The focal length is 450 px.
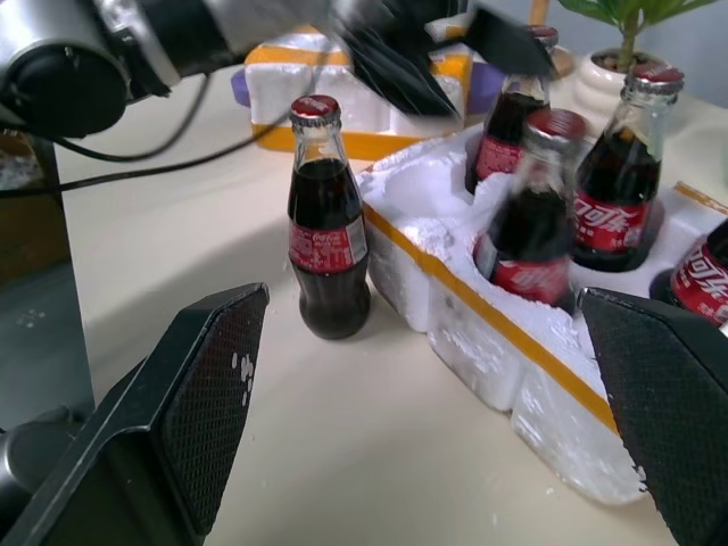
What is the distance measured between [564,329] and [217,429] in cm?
19.7

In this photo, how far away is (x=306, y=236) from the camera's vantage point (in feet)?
0.92

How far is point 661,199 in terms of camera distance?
0.951 ft

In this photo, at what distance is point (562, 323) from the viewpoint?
226mm

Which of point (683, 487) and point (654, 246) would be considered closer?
point (683, 487)

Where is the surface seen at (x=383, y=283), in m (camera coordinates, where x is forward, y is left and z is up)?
(0.348, -0.020, -0.008)

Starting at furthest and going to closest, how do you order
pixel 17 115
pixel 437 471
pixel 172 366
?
pixel 437 471
pixel 17 115
pixel 172 366

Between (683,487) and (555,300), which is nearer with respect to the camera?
(683,487)

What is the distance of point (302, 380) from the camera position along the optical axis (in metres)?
0.33

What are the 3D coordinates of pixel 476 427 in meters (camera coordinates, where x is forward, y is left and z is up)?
(0.293, -0.077, -0.101)

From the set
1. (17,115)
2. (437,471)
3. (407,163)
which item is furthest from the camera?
(407,163)

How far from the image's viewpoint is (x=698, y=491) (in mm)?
65

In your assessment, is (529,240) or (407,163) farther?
(407,163)

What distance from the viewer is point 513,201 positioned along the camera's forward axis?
0.24 meters

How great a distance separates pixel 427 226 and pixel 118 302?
277mm

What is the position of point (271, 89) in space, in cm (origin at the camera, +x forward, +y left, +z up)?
(48.7, 9.5, 20.1)

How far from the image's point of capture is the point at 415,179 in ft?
1.15

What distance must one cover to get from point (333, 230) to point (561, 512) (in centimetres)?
21.3

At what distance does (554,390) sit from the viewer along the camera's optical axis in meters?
0.23

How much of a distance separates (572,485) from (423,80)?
0.788ft

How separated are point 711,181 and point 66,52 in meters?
0.58

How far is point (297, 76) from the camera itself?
47.4 cm

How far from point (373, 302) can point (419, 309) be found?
0.06m
